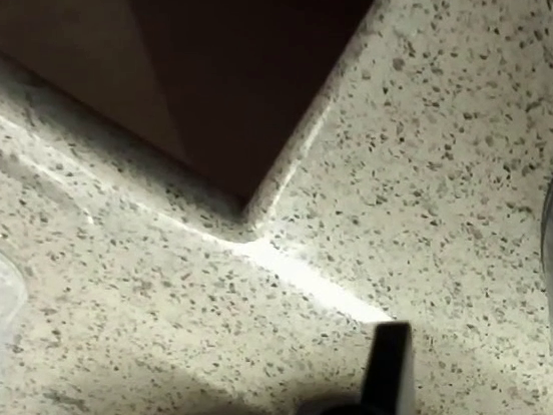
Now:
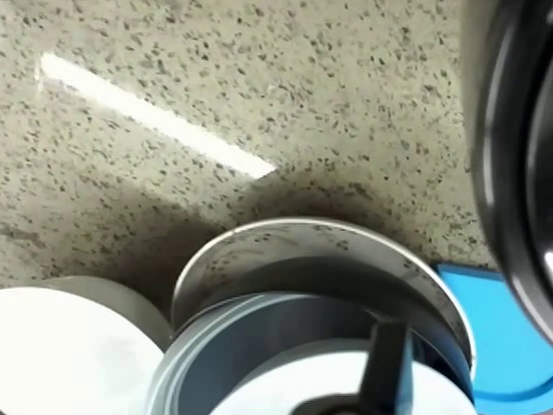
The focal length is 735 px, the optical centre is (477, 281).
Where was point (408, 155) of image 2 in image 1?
[443, 372]
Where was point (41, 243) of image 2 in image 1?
[86, 407]
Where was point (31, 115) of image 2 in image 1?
[100, 311]
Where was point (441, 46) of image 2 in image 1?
[486, 298]
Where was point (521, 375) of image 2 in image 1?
out of view
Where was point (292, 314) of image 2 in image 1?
out of view
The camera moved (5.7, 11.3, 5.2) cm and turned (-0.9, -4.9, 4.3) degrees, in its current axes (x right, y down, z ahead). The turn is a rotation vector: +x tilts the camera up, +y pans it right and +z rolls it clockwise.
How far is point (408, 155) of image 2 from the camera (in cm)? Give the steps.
Match in image 1: (443, 372)
Lens distortion: small
With the camera's turn undone = (443, 372) rotated by (0.9, 4.9, -4.3) degrees = (512, 360)
Shift in y = 360 − 155 = 205 px
Pixels from centre = 360 − 281 = 79 px
Depth = (focal length × move down − pixels from centre × move ahead) ÷ shift = (735 × 11.3 − 79 × 5.2) ÷ 205 = (8305.5 − 410.8) ÷ 205 = 7894.7 ÷ 205 = 38.5 cm
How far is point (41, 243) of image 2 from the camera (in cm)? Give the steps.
Match in image 1: (86, 407)
Lens distortion: small
With the camera's turn undone = (86, 407) rotated by (0.9, 4.9, -4.3) degrees = (174, 416)
Shift in y = 416 − 243 = 173 px
Pixels from centre = 416 − 281 = 135 px
Depth = (focal length × move down − pixels from centre × move ahead) ÷ shift = (735 × 11.3 − 135 × 5.2) ÷ 173 = (8305.5 − 702) ÷ 173 = 7603.5 ÷ 173 = 44.0 cm
